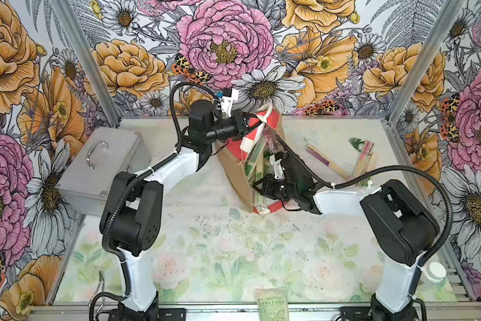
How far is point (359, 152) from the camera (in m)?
1.118
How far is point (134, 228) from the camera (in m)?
0.513
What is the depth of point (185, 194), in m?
1.003
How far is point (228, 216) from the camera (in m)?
0.953
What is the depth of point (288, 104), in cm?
122.5
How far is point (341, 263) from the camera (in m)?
0.858
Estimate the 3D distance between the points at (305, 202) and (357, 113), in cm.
71.0
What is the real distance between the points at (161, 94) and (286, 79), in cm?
51.0
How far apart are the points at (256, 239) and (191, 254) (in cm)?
19.9
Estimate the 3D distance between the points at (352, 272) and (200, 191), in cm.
53.7
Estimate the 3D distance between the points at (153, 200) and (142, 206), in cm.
2.5
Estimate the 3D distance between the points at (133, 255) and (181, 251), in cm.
35.4
